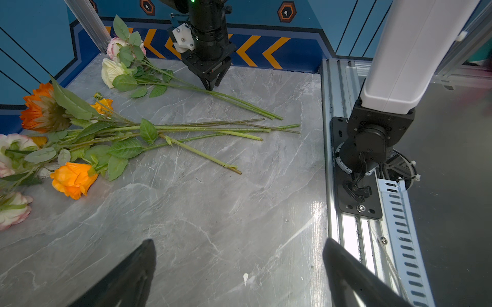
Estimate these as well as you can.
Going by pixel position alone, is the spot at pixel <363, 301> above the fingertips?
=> no
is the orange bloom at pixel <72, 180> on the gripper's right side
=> no
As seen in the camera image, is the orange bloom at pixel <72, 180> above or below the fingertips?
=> above
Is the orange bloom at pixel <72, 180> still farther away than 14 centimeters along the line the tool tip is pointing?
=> yes
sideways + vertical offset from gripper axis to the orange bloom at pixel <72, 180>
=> left 29.4 centimeters; down 9.5 centimeters
